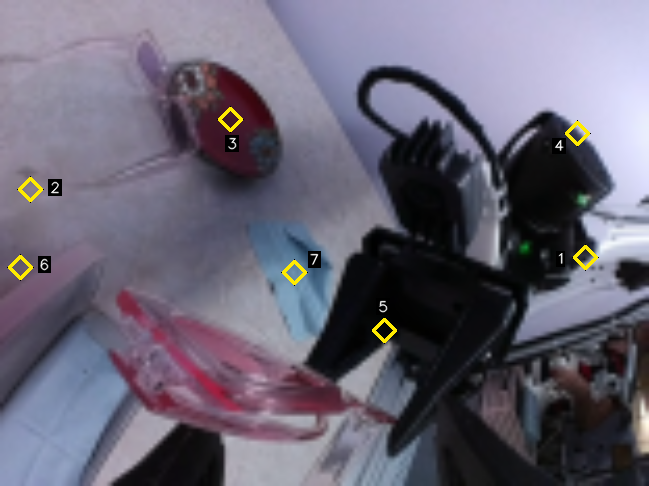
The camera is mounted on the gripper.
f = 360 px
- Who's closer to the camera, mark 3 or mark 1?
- Mark 1
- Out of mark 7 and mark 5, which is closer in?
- Mark 5
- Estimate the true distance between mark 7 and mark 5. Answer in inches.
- ~7.3 in
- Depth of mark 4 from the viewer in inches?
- ~7.1 in
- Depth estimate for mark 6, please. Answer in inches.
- ~6.7 in
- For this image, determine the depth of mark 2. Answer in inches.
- ~7.4 in
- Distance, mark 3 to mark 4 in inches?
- ~13.5 in
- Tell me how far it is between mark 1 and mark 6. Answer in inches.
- ~16.6 in
